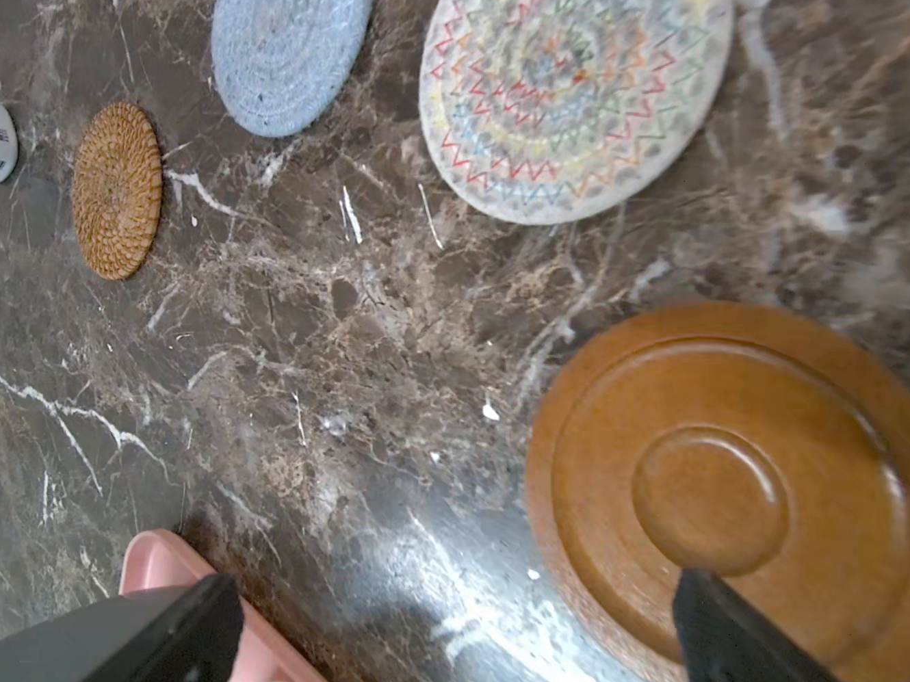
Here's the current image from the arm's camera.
* **fingertips to the wooden disc @ <734, 447>:** 3.6 inches
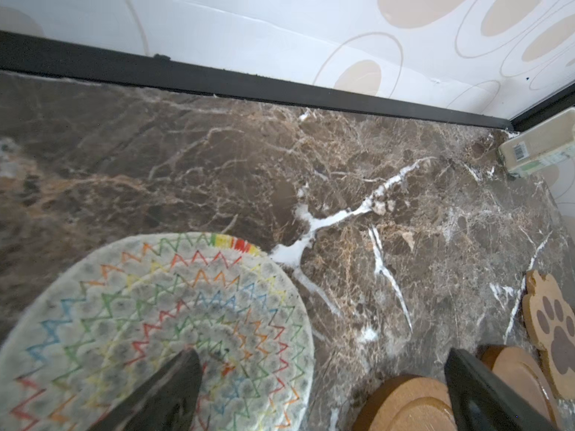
* **fingertips to the wooden disc @ <407, 413>:** 3.2 inches
